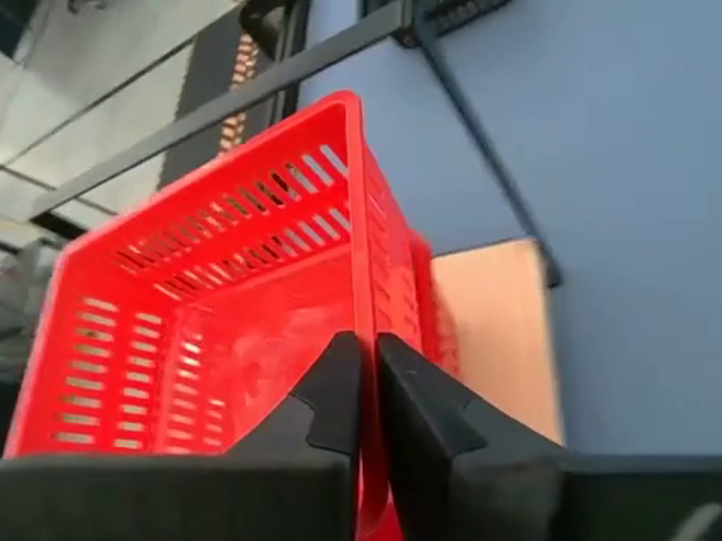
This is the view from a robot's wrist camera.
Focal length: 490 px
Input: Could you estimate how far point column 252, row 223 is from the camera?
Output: 193 millimetres
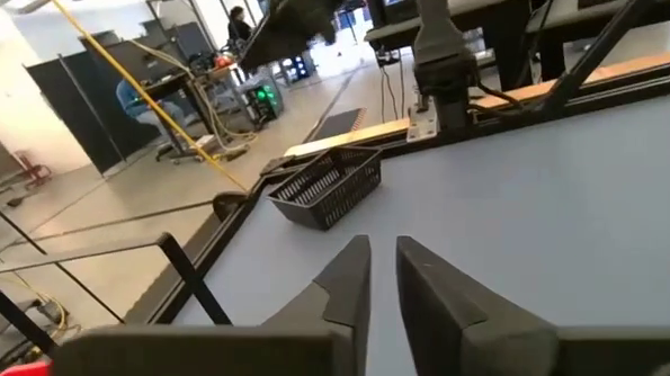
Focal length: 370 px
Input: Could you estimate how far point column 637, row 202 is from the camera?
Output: 346 millimetres
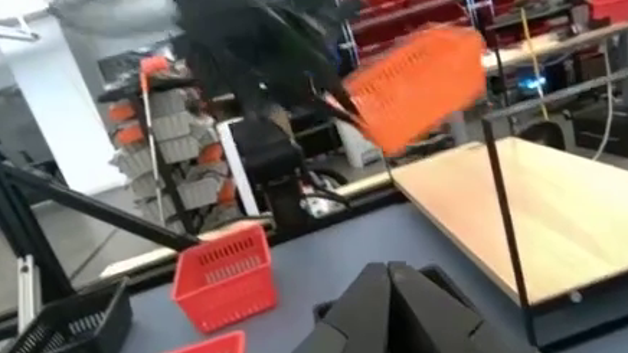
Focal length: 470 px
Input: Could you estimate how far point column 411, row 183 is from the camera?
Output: 631 millimetres
